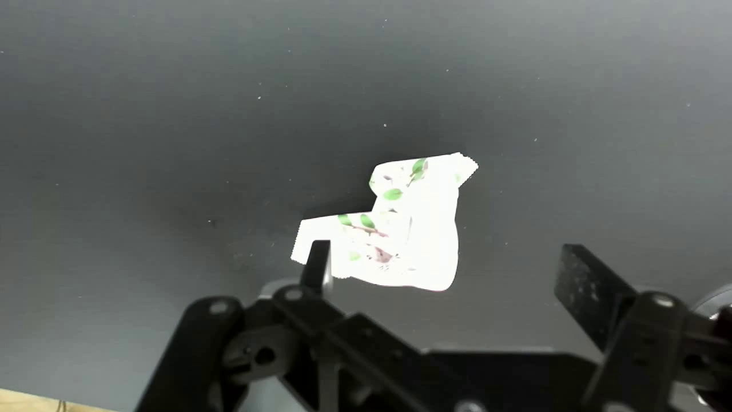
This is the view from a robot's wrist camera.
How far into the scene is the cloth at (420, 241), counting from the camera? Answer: 34.8 cm
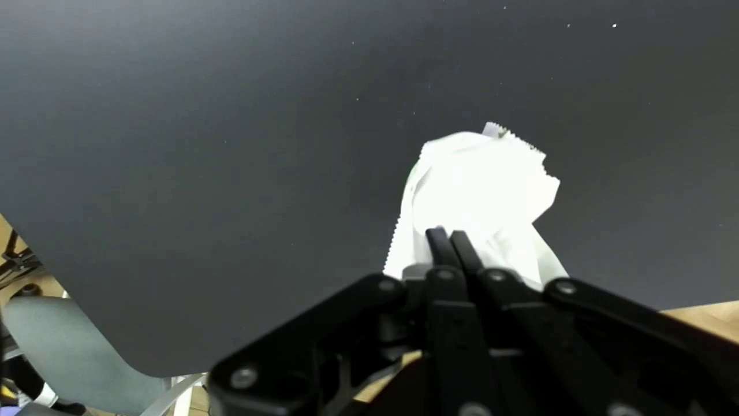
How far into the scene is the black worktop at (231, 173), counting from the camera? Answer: 49.6 cm
